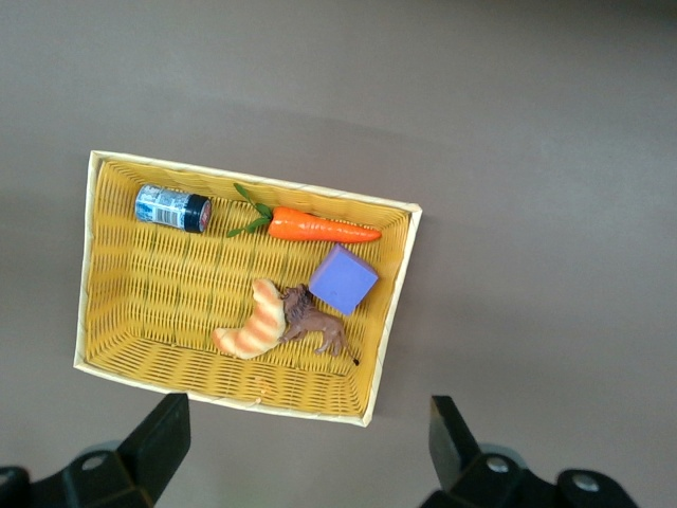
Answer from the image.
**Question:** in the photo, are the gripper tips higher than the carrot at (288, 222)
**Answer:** No

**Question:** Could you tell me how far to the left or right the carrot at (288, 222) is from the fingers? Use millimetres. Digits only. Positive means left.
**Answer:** 52

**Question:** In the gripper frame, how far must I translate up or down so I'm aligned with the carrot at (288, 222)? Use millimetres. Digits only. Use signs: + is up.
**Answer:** 60

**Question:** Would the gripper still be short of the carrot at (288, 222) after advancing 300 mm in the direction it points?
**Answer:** Yes

